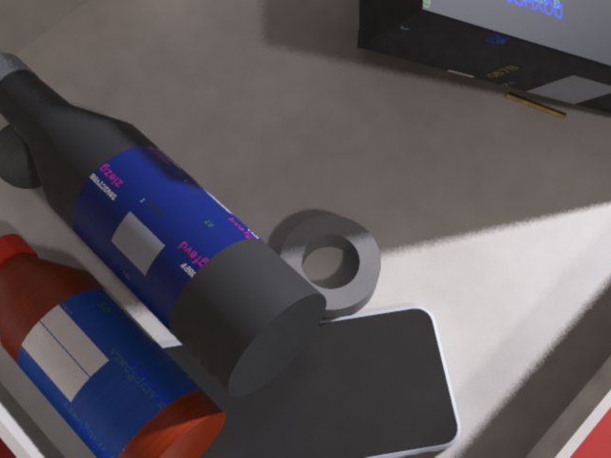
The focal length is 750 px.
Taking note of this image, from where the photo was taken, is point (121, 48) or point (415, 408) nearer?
point (415, 408)

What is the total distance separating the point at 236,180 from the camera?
44.8 centimetres

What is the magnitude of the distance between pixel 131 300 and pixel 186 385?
88 mm

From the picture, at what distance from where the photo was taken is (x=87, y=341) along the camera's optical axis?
0.34 meters

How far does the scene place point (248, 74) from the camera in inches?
18.81

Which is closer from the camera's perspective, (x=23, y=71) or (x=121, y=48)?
(x=23, y=71)

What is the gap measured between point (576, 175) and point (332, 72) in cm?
16.2

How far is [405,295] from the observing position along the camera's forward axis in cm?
41.9

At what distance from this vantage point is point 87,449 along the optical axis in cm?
38.6

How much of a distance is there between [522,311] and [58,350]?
0.805 feet

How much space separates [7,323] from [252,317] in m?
0.13

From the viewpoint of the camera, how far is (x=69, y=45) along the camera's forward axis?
19.18 inches

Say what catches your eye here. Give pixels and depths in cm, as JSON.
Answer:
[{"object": "bottle", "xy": [94, 358], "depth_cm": 34.2}]

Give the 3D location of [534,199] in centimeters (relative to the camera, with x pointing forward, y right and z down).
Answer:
(44.3, 13.5, -1.7)

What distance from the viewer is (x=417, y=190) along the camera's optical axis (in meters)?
0.45

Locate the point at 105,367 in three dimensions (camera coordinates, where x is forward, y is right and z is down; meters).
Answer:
(0.340, -0.091, 0.063)

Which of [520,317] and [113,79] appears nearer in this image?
[520,317]

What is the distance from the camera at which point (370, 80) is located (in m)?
0.48
